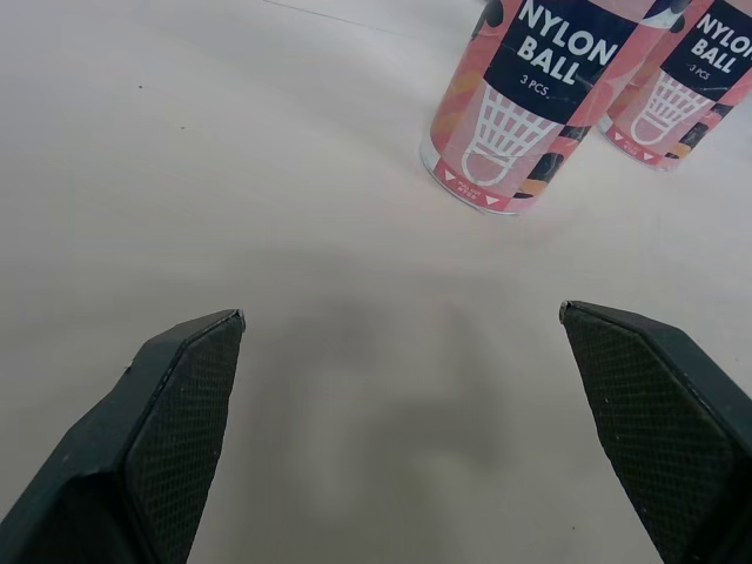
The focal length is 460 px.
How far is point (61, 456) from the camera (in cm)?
5.8
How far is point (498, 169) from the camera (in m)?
0.19
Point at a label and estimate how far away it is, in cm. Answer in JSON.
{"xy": [559, 46], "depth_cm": 15.4}
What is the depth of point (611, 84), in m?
0.16
